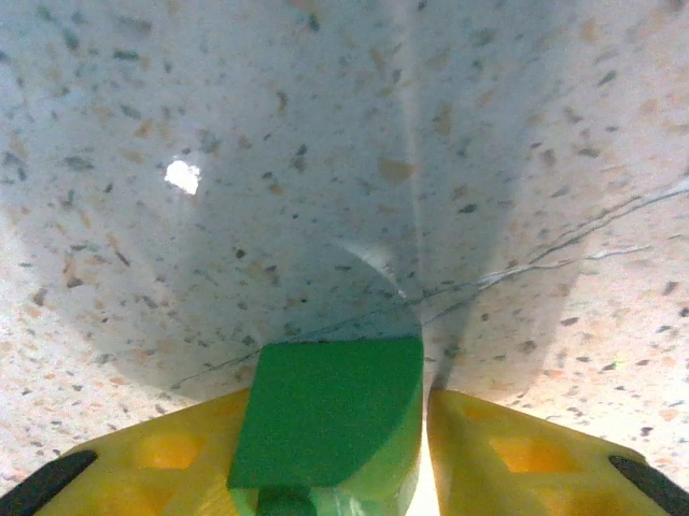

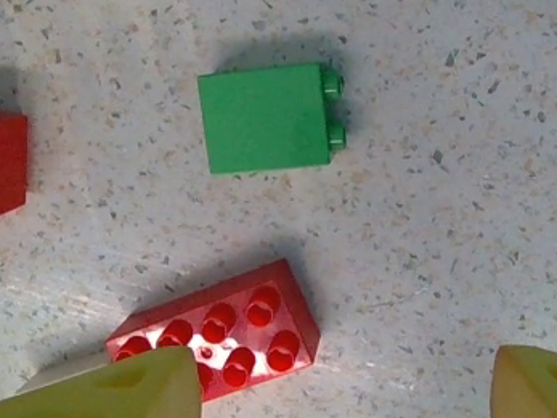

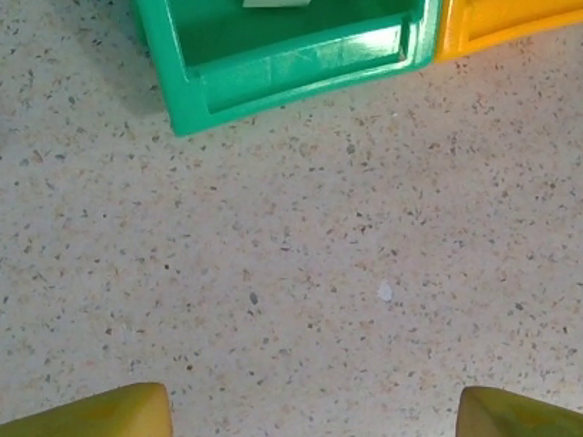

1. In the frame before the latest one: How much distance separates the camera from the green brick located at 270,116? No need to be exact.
About 19 centimeters
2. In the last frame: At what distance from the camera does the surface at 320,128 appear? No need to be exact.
About 27 centimeters
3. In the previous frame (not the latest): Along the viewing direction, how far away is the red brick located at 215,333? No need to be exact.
About 21 centimeters
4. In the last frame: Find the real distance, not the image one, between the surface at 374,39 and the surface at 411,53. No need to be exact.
About 2 centimeters
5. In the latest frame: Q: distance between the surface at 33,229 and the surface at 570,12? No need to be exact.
About 27 centimeters
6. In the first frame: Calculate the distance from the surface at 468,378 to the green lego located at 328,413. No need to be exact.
About 3 centimeters
